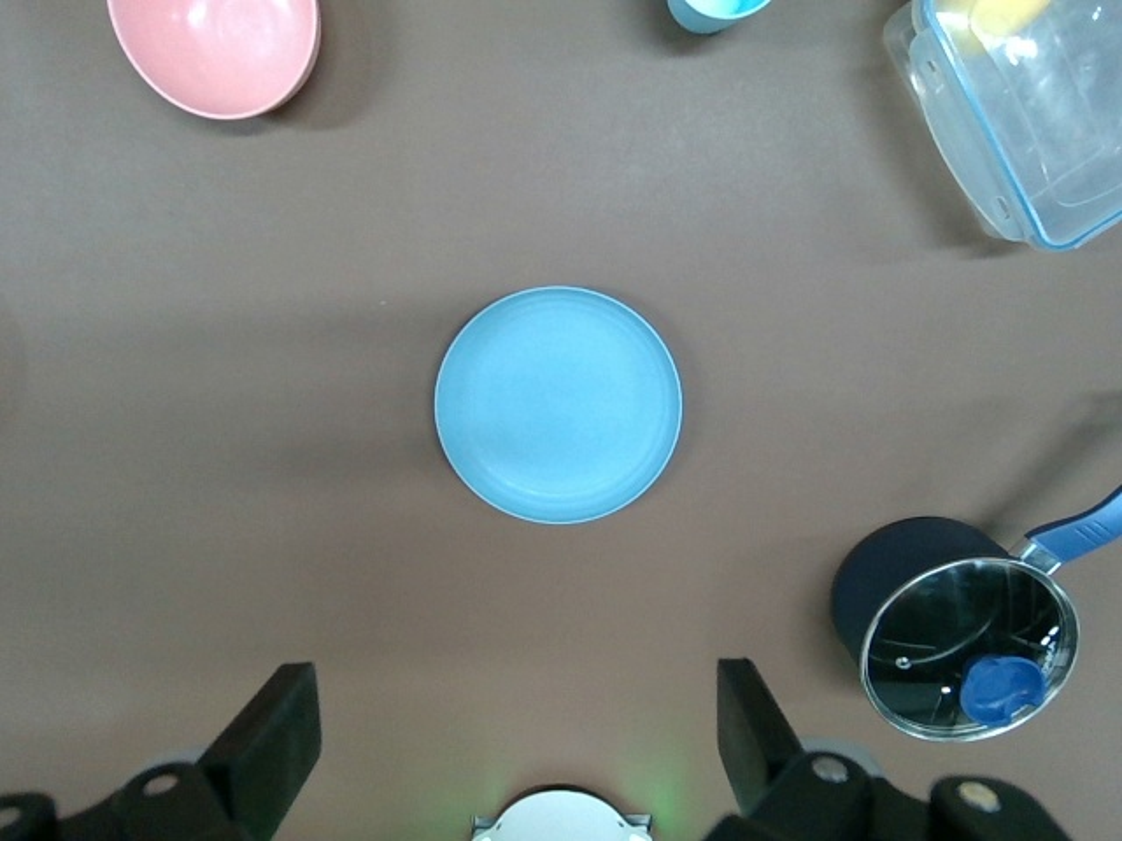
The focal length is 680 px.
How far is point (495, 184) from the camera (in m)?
0.527
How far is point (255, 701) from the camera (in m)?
0.129
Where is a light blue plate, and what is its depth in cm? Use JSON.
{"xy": [558, 389], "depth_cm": 57.1}
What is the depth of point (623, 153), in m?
0.518
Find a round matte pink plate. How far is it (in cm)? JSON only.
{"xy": [228, 60], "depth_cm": 49.5}
